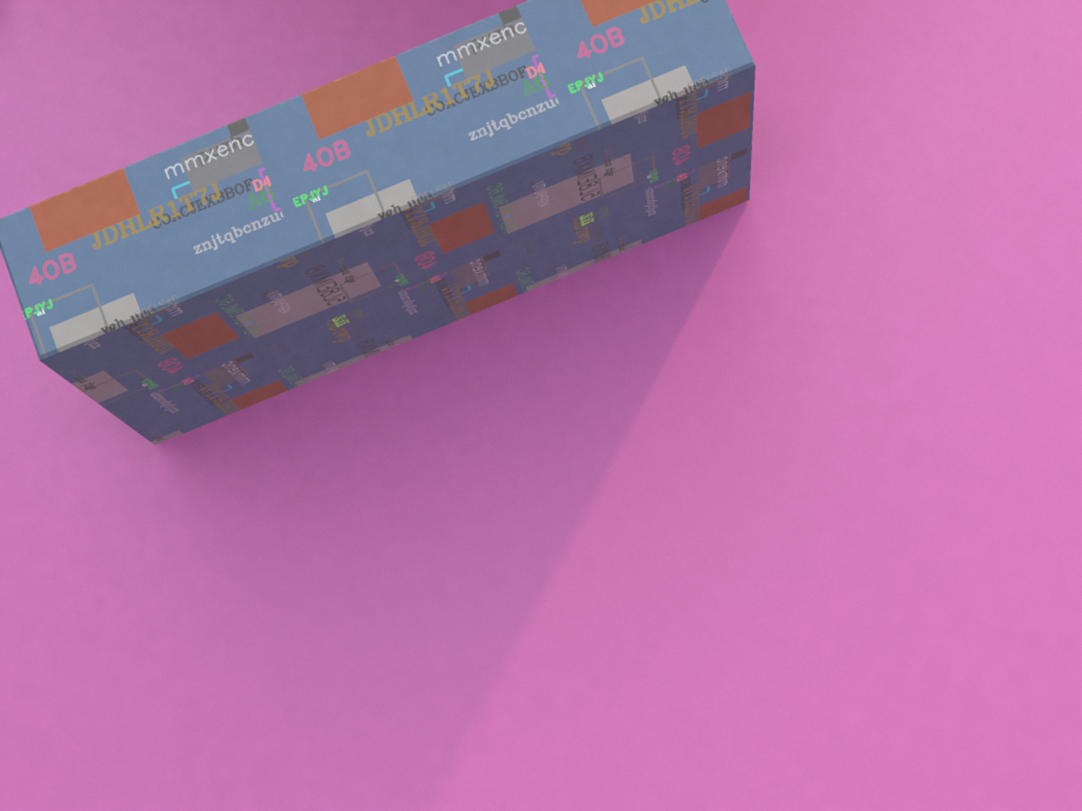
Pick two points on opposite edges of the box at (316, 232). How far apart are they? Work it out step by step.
Physical size: about 17.8 cm
Edges: (35, 349), (751, 54)
Apparent size = sqrt((751 - 35)^2 + (349 - 54)^2) = 774 px
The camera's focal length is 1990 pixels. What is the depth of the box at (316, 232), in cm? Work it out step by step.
Distance from the camera = focal length * physical size / apparent size = 1990 * 17.8 / 774 = 45.8 cm
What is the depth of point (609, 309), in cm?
54.9
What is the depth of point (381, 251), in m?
0.478
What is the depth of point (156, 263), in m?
0.460
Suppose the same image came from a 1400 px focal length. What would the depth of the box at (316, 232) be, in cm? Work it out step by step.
Distance from the camera = focal length * physical size / apparent size = 1400 * 17.8 / 774 = 32.2 cm
